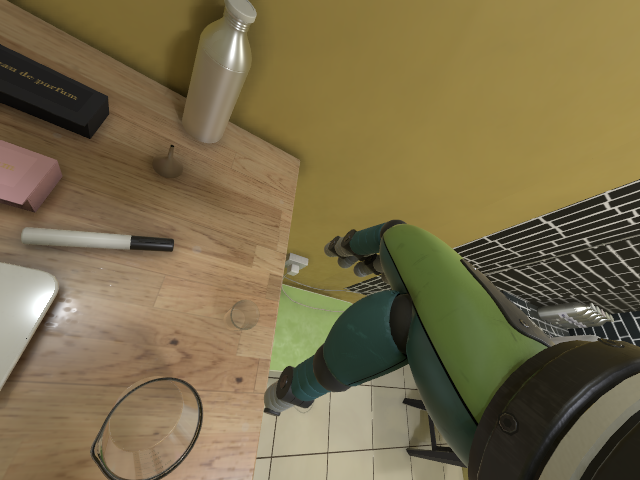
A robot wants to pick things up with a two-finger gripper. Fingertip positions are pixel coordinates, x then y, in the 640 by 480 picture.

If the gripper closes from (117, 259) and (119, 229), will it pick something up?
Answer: Yes

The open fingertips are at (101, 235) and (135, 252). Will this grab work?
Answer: No

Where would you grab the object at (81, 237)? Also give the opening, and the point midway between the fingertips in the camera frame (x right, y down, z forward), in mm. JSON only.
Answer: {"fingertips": [[104, 258], [108, 228]], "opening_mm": 39, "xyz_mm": [-255, 4, 305]}

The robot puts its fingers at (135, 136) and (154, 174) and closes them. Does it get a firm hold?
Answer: No

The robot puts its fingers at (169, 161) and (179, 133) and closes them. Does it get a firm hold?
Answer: No

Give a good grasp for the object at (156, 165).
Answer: [[161, 142], [177, 179]]

